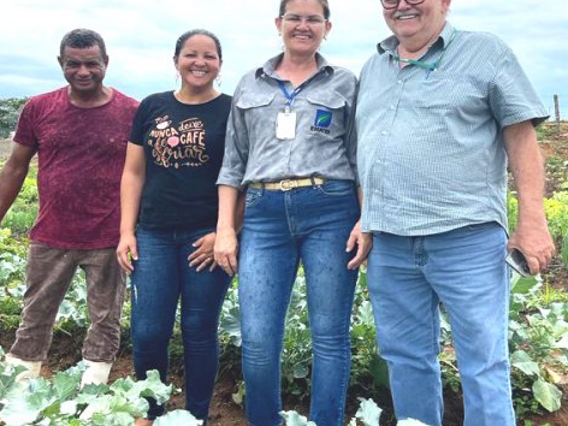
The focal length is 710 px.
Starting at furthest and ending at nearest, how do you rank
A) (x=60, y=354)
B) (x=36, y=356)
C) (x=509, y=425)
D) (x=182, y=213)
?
(x=60, y=354) → (x=36, y=356) → (x=182, y=213) → (x=509, y=425)

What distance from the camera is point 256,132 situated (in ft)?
8.60

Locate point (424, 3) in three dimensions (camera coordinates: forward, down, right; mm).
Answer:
(2318, -679, 453)

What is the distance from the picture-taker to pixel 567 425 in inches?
126

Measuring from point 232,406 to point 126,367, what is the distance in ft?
2.70

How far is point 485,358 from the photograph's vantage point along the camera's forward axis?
232cm

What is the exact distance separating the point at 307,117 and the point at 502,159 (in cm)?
69

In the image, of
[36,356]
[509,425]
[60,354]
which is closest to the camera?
[509,425]

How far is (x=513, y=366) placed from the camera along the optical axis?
324 cm

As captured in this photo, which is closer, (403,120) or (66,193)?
(403,120)

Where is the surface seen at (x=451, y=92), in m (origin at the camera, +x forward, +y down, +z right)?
(2.30, -0.39, 0.54)

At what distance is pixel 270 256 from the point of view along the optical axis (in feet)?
8.51

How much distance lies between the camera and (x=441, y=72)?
233 cm

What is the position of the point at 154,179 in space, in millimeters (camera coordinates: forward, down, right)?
(2832, -132, -517)

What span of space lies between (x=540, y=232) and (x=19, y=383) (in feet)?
6.10

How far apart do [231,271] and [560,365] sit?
215 cm

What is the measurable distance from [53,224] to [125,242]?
0.55 m

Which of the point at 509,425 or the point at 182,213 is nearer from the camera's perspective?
the point at 509,425

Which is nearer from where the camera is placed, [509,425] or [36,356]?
[509,425]

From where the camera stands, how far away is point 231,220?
8.92 feet

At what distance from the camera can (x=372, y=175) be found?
240 centimetres

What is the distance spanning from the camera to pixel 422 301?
96.6 inches

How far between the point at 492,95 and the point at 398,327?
0.84 meters
